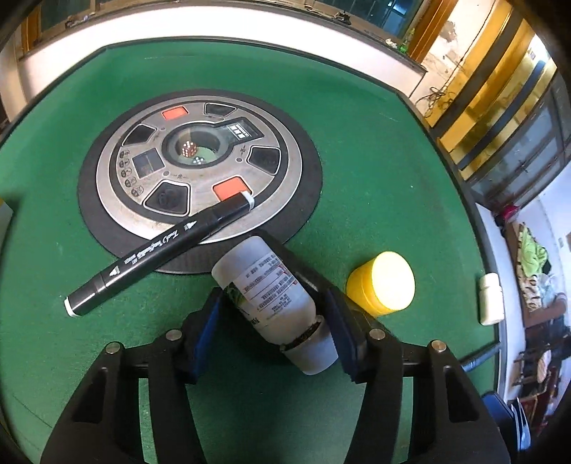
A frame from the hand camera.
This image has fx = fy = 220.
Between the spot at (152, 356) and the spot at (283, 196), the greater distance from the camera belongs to the spot at (283, 196).
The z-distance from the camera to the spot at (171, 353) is six centimetres.
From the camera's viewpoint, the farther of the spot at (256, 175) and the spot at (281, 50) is the spot at (281, 50).
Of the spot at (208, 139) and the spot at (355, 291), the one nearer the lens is the spot at (355, 291).
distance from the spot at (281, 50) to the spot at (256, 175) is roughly forty centimetres
